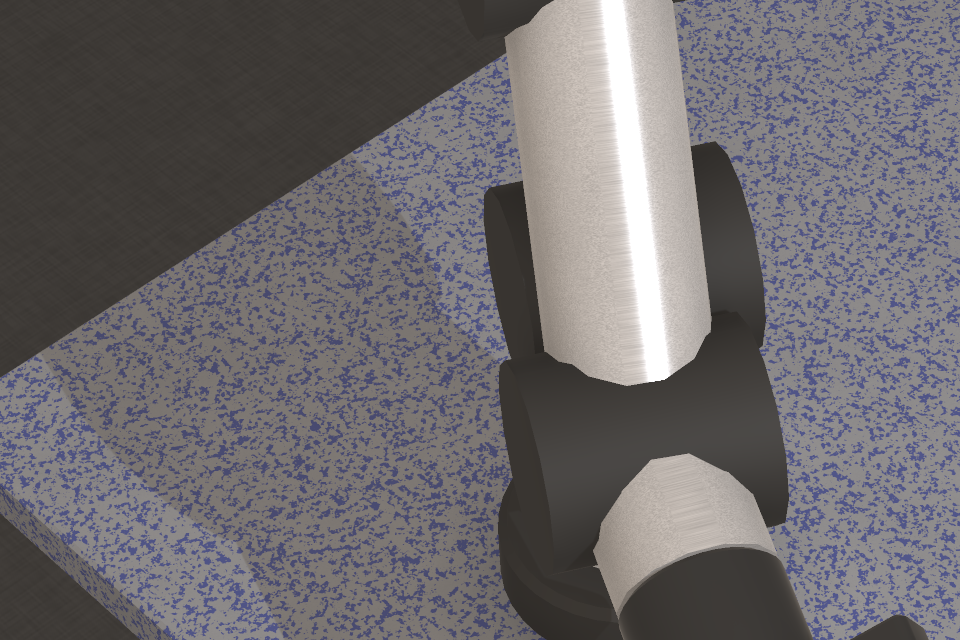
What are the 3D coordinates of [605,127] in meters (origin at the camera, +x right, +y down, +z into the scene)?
(0.048, -0.074, 1.433)

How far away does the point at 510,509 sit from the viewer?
1633 millimetres

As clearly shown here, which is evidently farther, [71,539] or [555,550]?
[71,539]

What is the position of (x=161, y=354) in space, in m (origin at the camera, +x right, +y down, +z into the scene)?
(-0.149, 0.016, 1.756)

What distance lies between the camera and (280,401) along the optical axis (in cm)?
173.2

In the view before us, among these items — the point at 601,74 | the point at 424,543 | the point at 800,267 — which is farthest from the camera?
the point at 800,267

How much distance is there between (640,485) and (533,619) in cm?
20.0

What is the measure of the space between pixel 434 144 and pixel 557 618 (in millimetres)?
329

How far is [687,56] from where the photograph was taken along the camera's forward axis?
1883 millimetres

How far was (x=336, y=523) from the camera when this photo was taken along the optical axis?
167.8cm

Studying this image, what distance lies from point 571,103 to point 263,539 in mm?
328

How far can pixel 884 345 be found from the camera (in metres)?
1.738

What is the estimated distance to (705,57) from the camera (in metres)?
1.882

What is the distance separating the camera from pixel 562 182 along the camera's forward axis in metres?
1.440

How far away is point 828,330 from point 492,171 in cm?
19.4

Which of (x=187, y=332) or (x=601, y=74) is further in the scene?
(x=187, y=332)

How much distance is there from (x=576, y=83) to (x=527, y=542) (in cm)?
26.5

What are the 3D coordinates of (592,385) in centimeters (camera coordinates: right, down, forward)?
(4.3, 2.5, 144.5)

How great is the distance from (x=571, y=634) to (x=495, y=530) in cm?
8.3

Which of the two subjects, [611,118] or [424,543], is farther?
[424,543]

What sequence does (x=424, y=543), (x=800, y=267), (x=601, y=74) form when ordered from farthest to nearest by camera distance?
(x=800, y=267) > (x=424, y=543) > (x=601, y=74)

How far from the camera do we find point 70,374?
175.0 cm

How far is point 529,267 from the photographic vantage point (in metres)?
1.471
